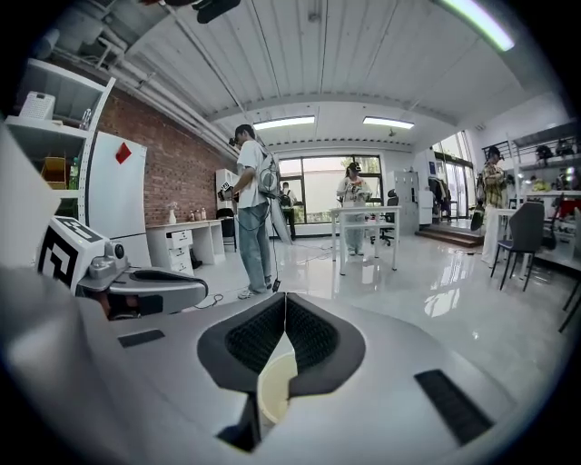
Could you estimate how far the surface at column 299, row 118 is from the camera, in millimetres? Depth: 2132 millimetres.
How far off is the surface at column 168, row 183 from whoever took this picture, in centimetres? 170.2 centimetres.
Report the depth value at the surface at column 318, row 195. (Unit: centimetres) Looks like 429.4 centimetres.
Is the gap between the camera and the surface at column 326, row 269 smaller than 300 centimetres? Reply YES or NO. YES
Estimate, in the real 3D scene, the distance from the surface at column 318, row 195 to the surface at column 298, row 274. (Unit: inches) roughly 126.6 inches
